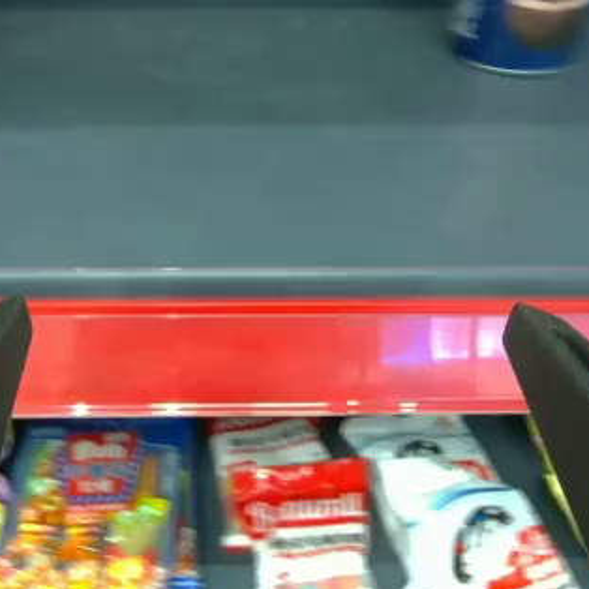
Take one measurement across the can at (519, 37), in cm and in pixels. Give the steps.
True size ≈ 6.0 cm
Endpoints: (453, 37), (576, 37)
Size in pixels = 576 - 453 = 123 px
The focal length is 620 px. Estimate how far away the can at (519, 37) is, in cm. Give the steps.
Distance from the camera = focal length * true size / size in pixels = 620 * 6.0 / 123 = 30.2 cm
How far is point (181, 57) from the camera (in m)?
0.330
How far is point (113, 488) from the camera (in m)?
0.536
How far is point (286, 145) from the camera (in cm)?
26.0
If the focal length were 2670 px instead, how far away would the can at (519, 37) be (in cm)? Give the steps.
Distance from the camera = focal length * true size / size in pixels = 2670 * 6.0 / 123 = 130.2 cm
